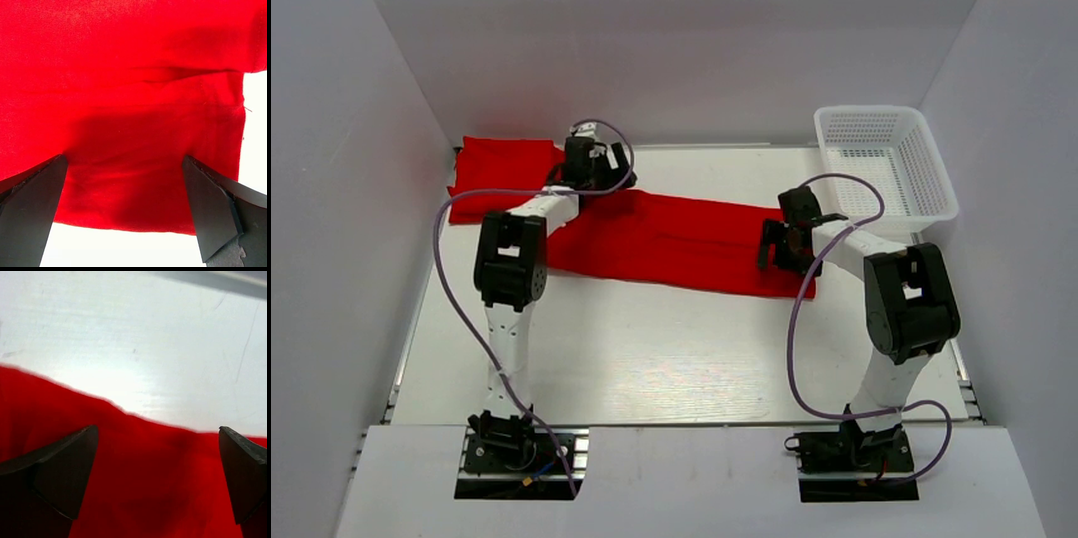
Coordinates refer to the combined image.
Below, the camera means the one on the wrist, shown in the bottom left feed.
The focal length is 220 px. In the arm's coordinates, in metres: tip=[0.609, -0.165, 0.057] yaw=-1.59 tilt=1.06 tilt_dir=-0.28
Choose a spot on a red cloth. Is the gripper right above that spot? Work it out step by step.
Red cloth: pixel (158, 493)
Where the gripper would land: (143, 431)
Error right in the picture ≈ 0.011 m
Error up in the picture ≈ -0.049 m
Picture right, in the arm's axes = (cos(yaw), sin(yaw)) = (cos(-1.59), sin(-1.59)) = (-0.019, -1.000)
Picture up, in the arm's axes = (-sin(yaw), cos(yaw)) = (1.000, -0.019)
Move = error right * picture right + error up * picture up = 0.011 * (-0.019, -1.000) + (-0.049) * (1.000, -0.019) = (-0.049, -0.010) m
Goal = tip + move = (0.609, -0.165) + (-0.049, -0.010) = (0.560, -0.175) m
Distance to move = sqrt((-0.049)^2 + (-0.010)^2) = 0.050 m
Lined up (within 0.02 m)? 0.050 >= 0.02, so no
